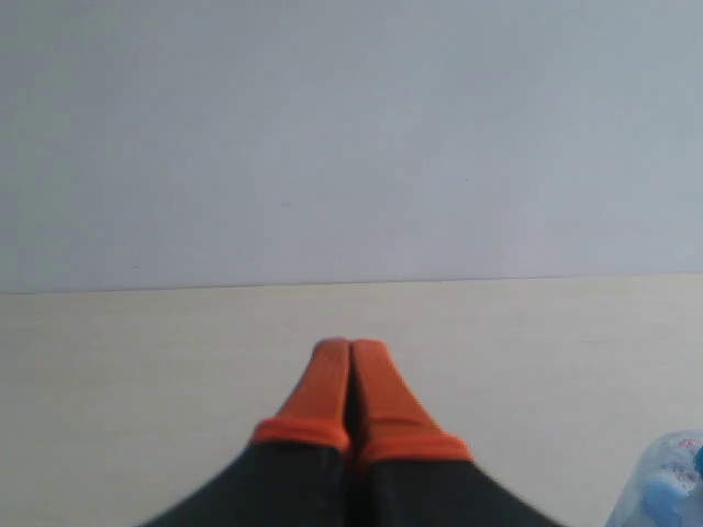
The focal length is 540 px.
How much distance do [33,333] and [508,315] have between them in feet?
1.90

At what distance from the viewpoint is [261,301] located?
0.69 m

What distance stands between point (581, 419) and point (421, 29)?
0.46m

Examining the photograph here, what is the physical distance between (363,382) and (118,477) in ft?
1.51

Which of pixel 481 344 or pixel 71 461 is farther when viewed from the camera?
pixel 481 344

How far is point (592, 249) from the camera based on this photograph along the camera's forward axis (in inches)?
32.32

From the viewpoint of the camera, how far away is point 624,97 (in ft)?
2.22

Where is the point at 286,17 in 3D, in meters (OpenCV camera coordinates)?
(-0.062, -0.219, 0.536)

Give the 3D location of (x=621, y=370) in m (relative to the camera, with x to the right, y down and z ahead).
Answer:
(0.339, 0.164, 0.681)

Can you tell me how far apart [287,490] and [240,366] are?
1.813 ft

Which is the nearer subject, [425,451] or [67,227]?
[425,451]

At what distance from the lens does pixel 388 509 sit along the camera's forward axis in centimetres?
6.1

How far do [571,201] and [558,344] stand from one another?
0.654 feet

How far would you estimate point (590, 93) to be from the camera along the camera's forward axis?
66.4 cm

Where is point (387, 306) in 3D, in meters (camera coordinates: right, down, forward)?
(0.051, 0.090, 0.718)

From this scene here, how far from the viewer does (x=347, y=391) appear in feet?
0.31

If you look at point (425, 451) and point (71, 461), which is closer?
point (425, 451)

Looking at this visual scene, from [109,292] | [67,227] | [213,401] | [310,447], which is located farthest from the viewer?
[109,292]

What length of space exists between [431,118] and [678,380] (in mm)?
450

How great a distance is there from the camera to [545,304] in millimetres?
775

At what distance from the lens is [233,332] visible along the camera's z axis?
2.090 feet

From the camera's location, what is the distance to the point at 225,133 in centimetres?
58.7

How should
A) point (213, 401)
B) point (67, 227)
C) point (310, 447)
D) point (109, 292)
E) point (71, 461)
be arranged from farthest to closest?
point (109, 292) → point (67, 227) → point (213, 401) → point (71, 461) → point (310, 447)
